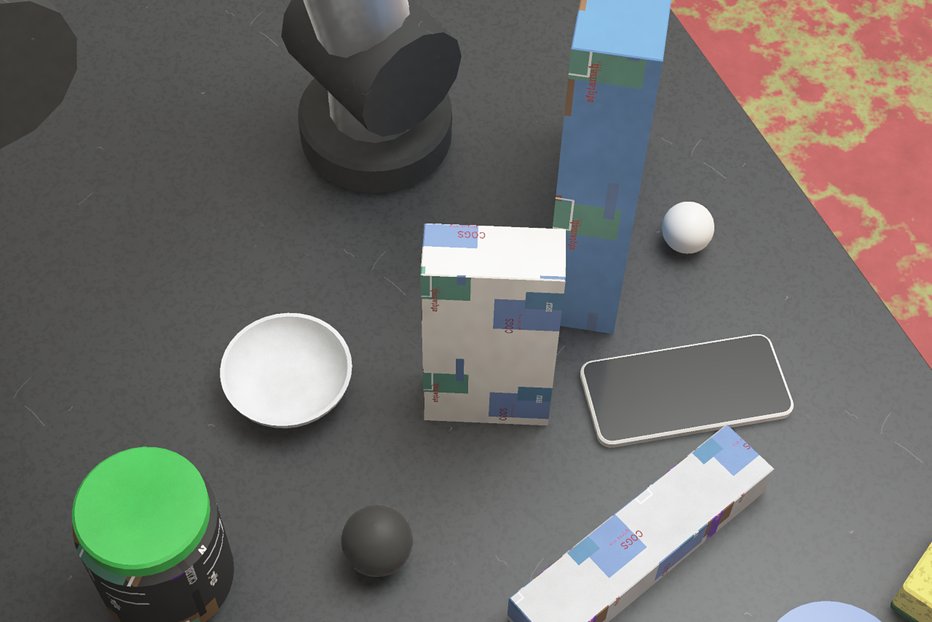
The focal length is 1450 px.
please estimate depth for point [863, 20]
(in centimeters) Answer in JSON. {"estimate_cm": 244}
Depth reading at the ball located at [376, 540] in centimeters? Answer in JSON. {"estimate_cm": 94}
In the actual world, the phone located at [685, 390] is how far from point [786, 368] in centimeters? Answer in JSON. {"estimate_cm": 8}
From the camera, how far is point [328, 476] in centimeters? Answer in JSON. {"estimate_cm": 102}
